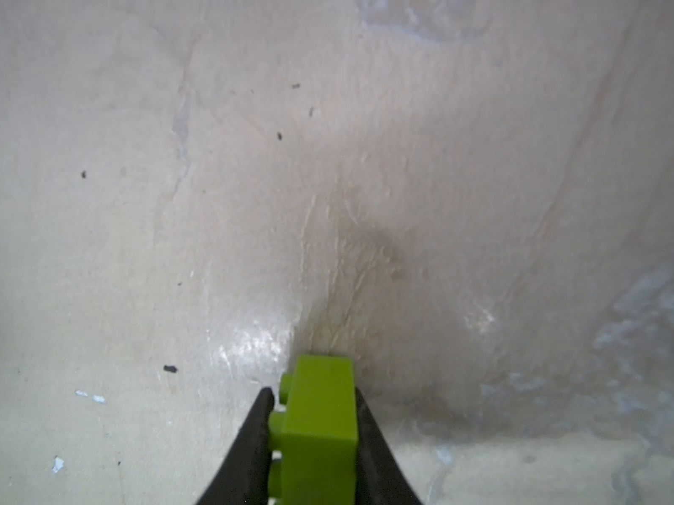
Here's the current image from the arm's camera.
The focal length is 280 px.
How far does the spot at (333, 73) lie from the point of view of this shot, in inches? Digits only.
3.4
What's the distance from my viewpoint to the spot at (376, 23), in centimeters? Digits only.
8.2
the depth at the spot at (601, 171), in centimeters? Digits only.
8.4
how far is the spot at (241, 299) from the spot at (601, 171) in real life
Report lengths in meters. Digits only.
0.114
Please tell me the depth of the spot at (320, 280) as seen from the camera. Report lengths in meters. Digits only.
0.098
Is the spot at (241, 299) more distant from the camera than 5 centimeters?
yes
